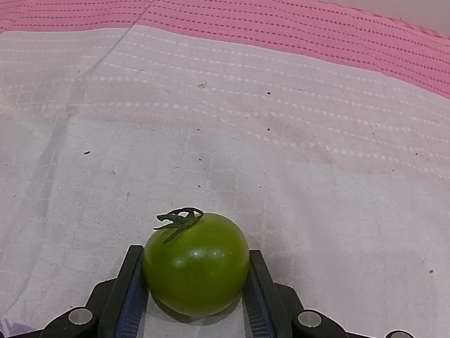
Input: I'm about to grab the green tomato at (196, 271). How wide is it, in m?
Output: 0.036 meters
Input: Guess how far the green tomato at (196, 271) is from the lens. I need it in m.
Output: 0.096 meters
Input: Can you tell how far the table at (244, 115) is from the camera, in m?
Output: 0.188 meters
